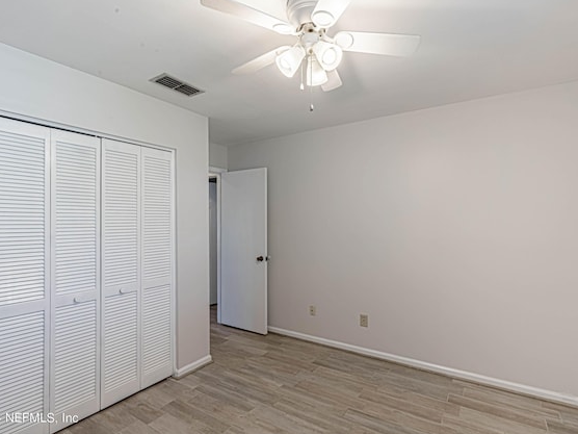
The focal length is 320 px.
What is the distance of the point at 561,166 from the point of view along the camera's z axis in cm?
238

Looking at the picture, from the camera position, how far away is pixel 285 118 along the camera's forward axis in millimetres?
3231

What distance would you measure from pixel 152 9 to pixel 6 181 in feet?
4.39

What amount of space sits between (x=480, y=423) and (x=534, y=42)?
2487mm

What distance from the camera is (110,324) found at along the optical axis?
95.8 inches

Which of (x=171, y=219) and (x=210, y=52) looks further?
(x=171, y=219)

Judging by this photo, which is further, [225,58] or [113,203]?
[113,203]

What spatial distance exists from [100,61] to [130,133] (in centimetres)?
56

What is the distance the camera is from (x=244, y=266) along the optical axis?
13.5 feet

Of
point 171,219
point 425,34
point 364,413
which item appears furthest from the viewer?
point 171,219

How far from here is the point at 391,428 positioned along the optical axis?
2.16 m

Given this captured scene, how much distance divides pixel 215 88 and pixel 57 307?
190 cm

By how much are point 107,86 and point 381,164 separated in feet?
8.10

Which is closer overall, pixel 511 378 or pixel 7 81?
pixel 7 81

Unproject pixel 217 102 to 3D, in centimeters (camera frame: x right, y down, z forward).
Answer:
(-62, -100, 278)

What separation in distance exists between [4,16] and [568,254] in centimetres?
386

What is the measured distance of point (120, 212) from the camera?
8.16ft

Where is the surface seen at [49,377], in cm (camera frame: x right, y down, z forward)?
(-156, 104, 210)

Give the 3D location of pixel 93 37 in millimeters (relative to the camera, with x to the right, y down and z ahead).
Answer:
(-1110, -1014, 1820)

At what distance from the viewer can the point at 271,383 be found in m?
2.77

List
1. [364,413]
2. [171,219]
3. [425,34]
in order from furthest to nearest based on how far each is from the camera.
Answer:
[171,219] > [364,413] > [425,34]

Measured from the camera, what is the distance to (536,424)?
2.15 m

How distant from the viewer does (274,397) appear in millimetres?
2557
